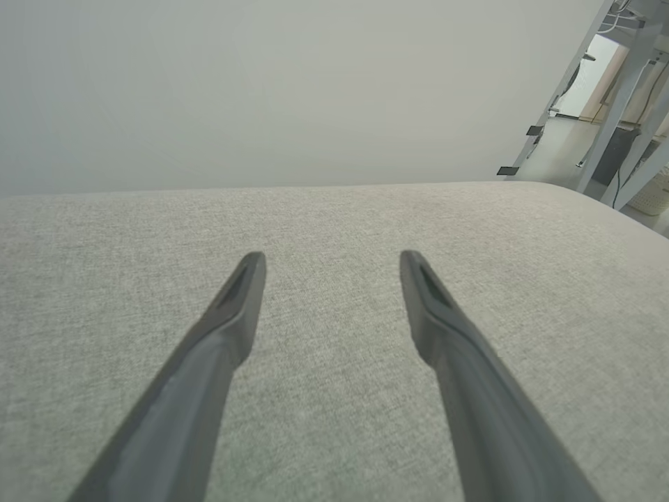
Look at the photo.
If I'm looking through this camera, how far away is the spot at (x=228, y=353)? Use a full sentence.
From where the picture was taken, the spot at (x=228, y=353) is about 7.5 cm away.
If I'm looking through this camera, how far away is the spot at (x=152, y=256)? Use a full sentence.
From where the picture was taken, the spot at (x=152, y=256) is about 17.0 cm away.
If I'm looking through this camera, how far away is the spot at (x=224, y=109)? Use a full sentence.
From where the picture was taken, the spot at (x=224, y=109) is about 42.9 cm away.
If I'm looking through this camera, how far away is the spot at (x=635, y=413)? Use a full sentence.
From where the picture was taken, the spot at (x=635, y=413) is about 16.3 cm away.
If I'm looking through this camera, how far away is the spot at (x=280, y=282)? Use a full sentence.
From where the picture was taken, the spot at (x=280, y=282) is about 17.5 cm away.
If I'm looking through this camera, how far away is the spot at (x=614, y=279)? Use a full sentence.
From where the picture was taken, the spot at (x=614, y=279) is about 27.2 cm away.
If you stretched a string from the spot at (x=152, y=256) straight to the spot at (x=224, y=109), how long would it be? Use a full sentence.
The direct distance between the spot at (x=152, y=256) and the spot at (x=224, y=109) works out to 32.4 cm.
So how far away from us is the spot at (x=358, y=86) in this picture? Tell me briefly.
The spot at (x=358, y=86) is at a depth of 48.7 cm.
